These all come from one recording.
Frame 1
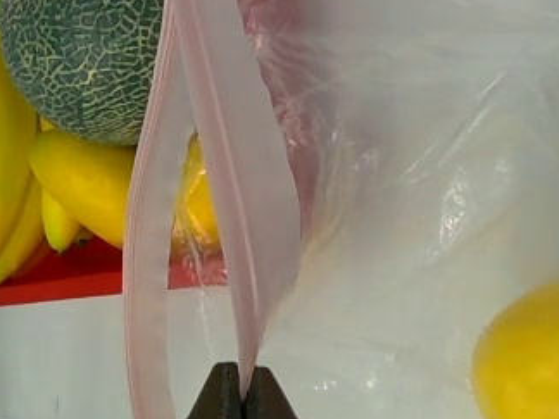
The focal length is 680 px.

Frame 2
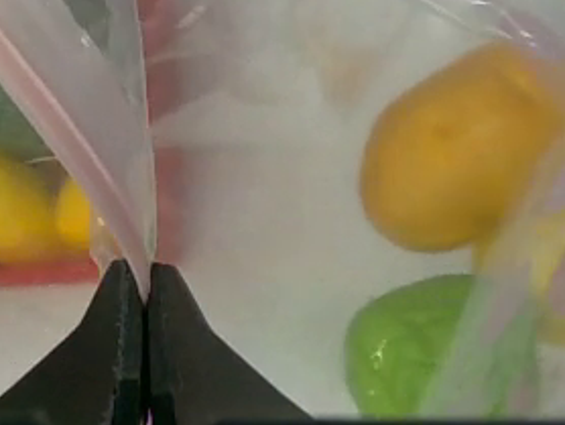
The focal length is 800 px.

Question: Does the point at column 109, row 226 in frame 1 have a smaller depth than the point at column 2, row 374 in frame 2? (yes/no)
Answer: Yes.

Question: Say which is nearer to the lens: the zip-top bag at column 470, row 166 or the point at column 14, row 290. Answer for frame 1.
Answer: The zip-top bag at column 470, row 166.

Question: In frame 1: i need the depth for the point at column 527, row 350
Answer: 0.230 metres.

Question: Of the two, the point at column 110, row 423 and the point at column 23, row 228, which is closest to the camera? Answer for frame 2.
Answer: The point at column 110, row 423.

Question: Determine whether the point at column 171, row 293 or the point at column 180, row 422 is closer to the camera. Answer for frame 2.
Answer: The point at column 180, row 422.

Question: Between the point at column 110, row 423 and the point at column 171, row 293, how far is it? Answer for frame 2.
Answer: 0.050 metres.

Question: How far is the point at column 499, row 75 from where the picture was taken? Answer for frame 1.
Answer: 0.341 metres.

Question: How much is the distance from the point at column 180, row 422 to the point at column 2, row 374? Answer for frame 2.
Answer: 0.521 metres.

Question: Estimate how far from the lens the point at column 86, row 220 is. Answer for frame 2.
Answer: 0.476 metres.

